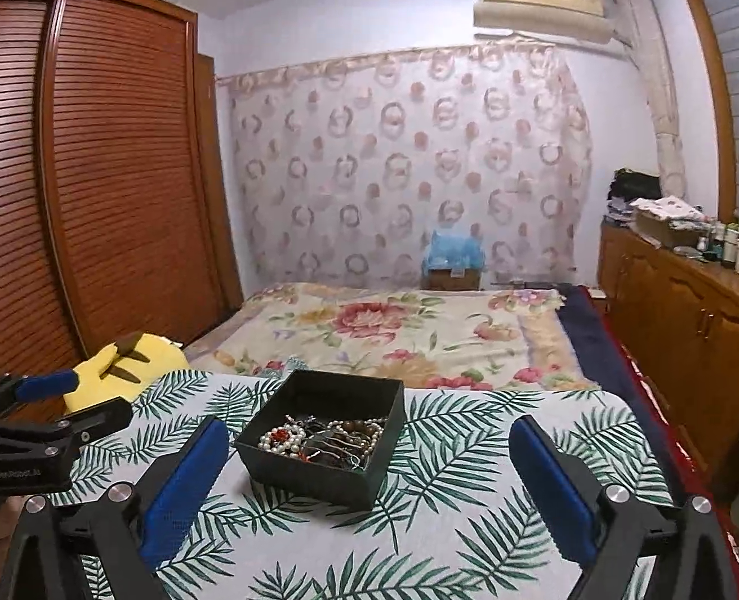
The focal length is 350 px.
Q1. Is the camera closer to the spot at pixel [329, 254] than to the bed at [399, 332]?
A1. No

